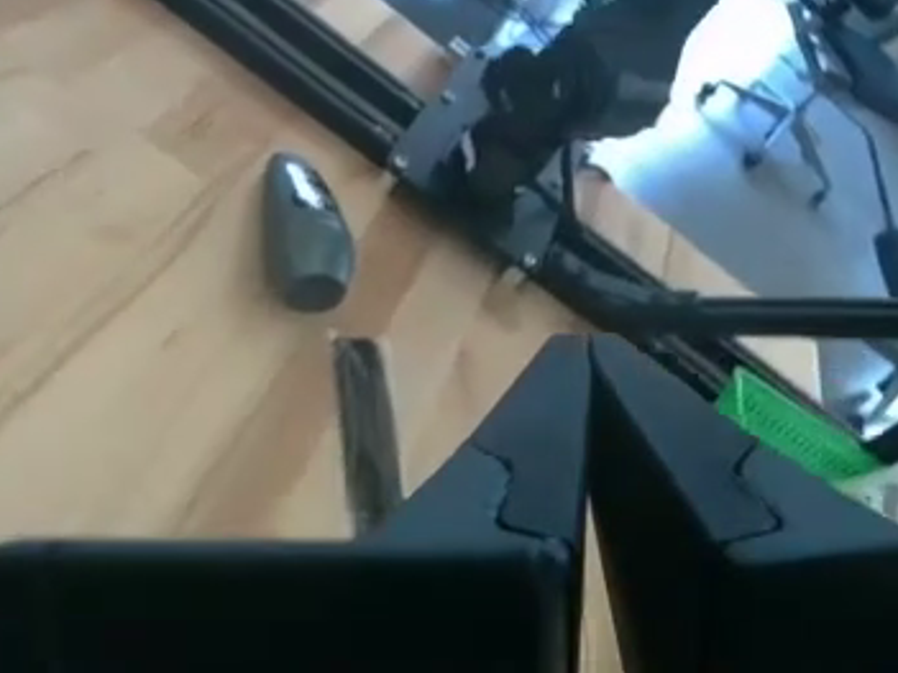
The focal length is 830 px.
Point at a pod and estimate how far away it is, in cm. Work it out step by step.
Pixel: (305, 229)
Edge pixels: (262, 231), (349, 231)
Size in pixels = 349 − 262 = 87 px
Physical size ≈ 4.8 cm
Depth = focal length × physical size / size in pixels = 830 × 4.8 / 87 = 45.8 cm
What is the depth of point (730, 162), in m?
3.19
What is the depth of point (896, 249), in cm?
241.9
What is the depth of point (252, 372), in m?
0.41
